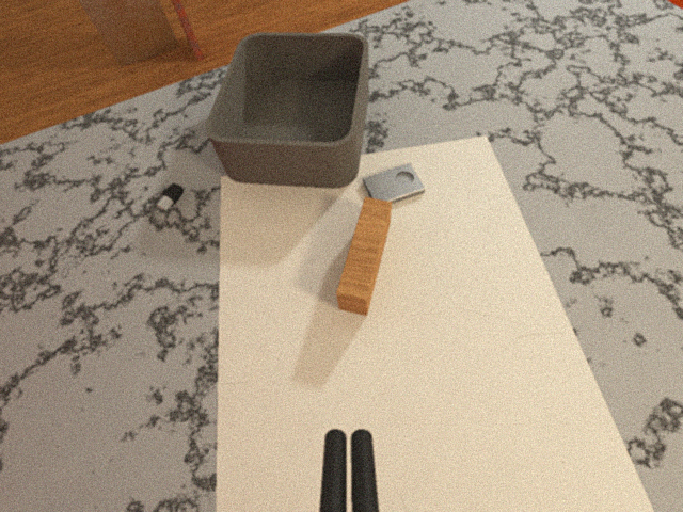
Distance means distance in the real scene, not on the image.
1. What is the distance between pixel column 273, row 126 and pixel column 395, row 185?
roughly 20.2 centimeters
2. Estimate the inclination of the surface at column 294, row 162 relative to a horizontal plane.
roughly 90°
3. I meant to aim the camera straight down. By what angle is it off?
roughly 29°
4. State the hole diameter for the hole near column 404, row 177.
roughly 2.2 centimeters
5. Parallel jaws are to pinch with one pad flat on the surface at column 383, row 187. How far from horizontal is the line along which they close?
roughly 90°
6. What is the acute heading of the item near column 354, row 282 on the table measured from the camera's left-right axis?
roughly 75°
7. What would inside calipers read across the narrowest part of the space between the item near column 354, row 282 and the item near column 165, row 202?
roughly 24.0 centimeters
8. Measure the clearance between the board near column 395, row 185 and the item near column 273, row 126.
roughly 1.2 centimeters
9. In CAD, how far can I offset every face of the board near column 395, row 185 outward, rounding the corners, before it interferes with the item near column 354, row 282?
roughly 1.7 centimeters
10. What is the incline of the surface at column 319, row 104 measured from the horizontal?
roughly 0°
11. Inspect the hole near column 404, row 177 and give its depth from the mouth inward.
roughly 0.3 centimeters
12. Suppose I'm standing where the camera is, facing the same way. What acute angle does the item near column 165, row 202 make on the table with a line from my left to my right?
roughly 64°
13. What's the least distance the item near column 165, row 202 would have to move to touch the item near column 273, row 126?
roughly 5.8 centimeters
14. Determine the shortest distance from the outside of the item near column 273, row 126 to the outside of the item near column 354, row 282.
roughly 5.7 centimeters
